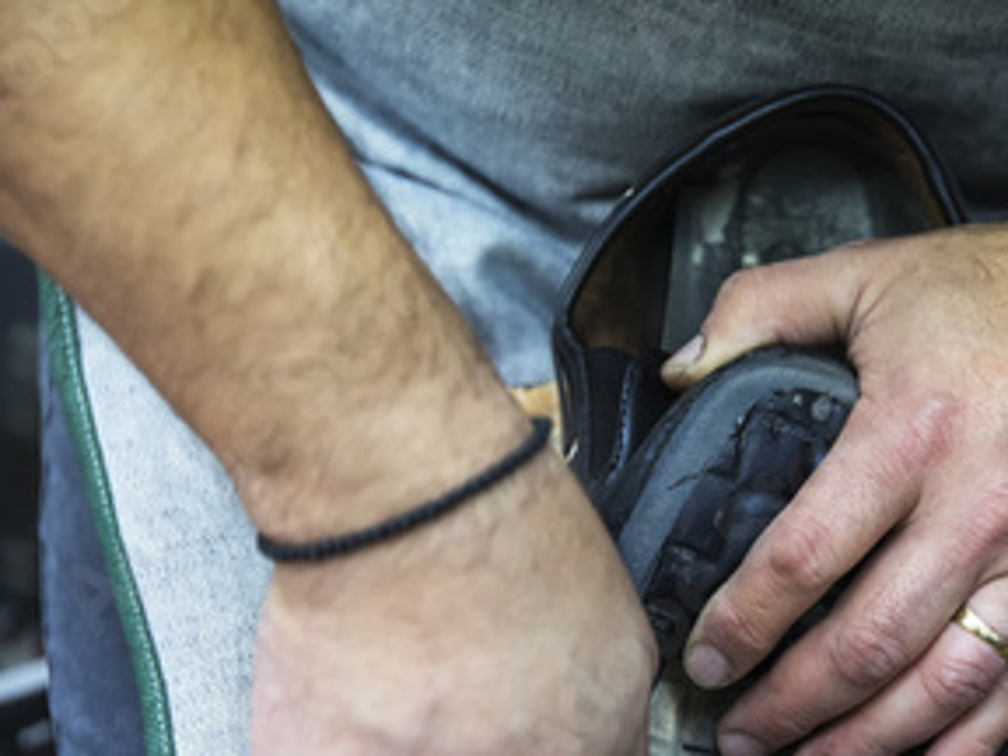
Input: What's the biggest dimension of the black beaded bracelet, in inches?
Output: 2.8 inches
